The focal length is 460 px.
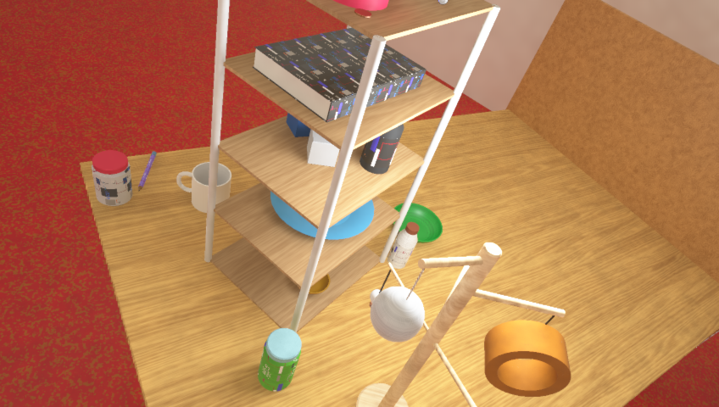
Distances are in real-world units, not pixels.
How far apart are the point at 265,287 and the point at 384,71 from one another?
1.704 ft

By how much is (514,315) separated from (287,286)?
55.1 cm

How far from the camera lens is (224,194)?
3.534 ft

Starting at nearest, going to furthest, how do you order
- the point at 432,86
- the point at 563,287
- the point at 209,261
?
1. the point at 432,86
2. the point at 209,261
3. the point at 563,287

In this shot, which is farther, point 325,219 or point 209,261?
point 209,261

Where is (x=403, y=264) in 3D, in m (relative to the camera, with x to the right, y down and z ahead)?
(0.106, 0.147, 1.112)

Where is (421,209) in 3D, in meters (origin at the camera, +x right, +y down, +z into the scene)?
(0.172, 0.018, 1.269)

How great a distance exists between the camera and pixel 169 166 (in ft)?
3.85

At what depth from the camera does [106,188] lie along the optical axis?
992 millimetres

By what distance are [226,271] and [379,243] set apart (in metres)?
0.39

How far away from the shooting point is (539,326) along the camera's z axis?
608mm

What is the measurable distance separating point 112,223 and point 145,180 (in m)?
0.15

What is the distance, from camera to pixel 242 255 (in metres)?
1.02

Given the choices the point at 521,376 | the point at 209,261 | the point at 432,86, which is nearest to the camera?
the point at 521,376

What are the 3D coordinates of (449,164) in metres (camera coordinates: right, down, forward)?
(0.298, -0.127, 1.515)

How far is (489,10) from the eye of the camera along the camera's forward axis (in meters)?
0.71

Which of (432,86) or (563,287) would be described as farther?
(563,287)

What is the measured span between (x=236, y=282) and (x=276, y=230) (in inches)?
6.65

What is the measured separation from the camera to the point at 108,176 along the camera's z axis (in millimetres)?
973

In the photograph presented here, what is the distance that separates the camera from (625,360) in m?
1.09

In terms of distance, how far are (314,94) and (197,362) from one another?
0.53 metres

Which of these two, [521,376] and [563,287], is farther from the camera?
[563,287]

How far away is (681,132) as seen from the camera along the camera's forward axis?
1427mm
